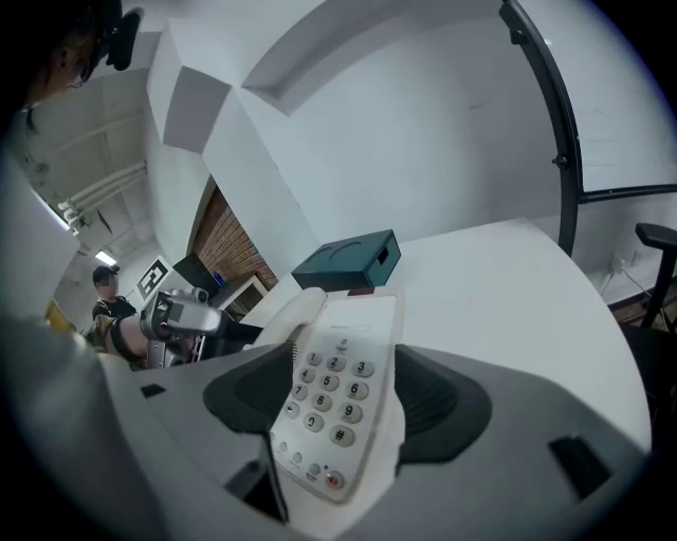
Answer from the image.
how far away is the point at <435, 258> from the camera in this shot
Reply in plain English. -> About 11.7 inches.
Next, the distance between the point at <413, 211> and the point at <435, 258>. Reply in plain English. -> I get 11.8 inches.
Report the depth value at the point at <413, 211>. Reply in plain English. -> 20.7 inches.
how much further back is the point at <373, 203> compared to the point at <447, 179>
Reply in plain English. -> 6.1 inches, approximately.
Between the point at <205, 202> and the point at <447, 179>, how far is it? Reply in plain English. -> They're about 56.8 inches apart.
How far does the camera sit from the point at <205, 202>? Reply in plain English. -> I'd estimate 36.7 inches.
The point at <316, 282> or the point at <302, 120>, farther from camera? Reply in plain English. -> The point at <302, 120>.
